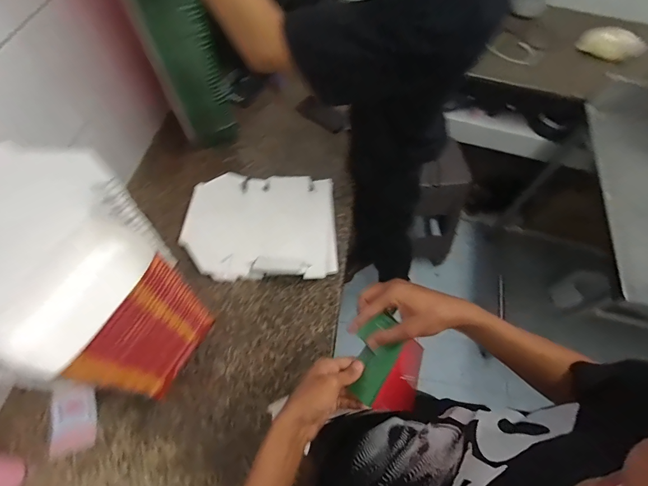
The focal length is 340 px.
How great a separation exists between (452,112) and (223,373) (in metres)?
1.250

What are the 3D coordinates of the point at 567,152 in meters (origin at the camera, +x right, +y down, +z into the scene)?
(0.913, -0.342, 1.277)

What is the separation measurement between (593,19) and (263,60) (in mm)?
1539

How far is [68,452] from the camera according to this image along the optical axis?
0.612 m

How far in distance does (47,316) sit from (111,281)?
8.6 cm

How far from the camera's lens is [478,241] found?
1830 mm

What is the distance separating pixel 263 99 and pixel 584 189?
1285 millimetres

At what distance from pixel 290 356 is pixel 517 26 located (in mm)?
1447

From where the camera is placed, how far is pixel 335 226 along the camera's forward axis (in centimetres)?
85.9

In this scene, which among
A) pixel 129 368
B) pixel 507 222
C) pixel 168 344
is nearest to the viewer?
pixel 129 368

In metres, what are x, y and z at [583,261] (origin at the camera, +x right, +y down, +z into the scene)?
(1.209, 0.084, 1.583)

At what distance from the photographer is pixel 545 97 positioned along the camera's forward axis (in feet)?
3.922

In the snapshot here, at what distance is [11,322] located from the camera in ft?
1.360

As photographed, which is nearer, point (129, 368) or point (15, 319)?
point (15, 319)

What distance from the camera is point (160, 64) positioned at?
721 mm

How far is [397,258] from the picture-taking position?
1476 mm

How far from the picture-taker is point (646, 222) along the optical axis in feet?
2.970

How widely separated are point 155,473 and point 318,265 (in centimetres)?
49.5

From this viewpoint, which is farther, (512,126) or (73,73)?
(512,126)

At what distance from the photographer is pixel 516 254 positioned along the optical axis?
5.782 ft

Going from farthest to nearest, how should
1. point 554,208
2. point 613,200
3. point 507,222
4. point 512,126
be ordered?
point 507,222
point 554,208
point 512,126
point 613,200

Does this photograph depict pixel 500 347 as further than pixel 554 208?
No

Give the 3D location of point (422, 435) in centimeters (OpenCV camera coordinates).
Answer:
(12.5, 24.7, 43.6)
